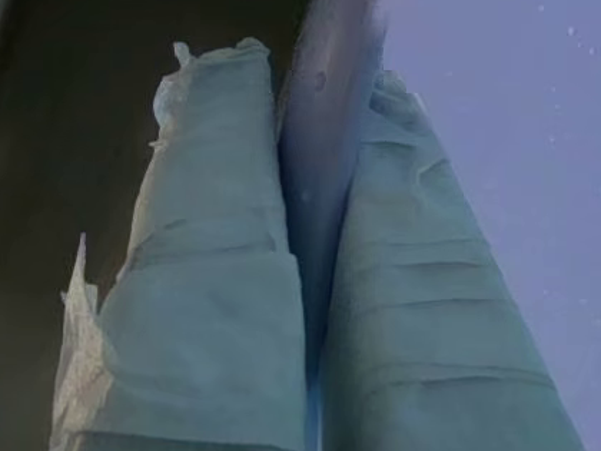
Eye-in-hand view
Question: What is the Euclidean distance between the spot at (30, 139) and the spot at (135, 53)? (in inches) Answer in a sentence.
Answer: distance from the spot at (30, 139) to the spot at (135, 53) is roughly 2.7 in

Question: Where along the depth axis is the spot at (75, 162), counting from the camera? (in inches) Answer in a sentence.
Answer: The spot at (75, 162) lies at roughly 13.7 in from the camera.

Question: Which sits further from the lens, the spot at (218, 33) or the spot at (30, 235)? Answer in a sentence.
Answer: Comparing the spot at (30, 235) with the spot at (218, 33), the object at greater depth is the spot at (30, 235).

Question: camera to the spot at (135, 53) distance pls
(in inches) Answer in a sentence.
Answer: In camera coordinates, the spot at (135, 53) has a depth of 13.3 in.

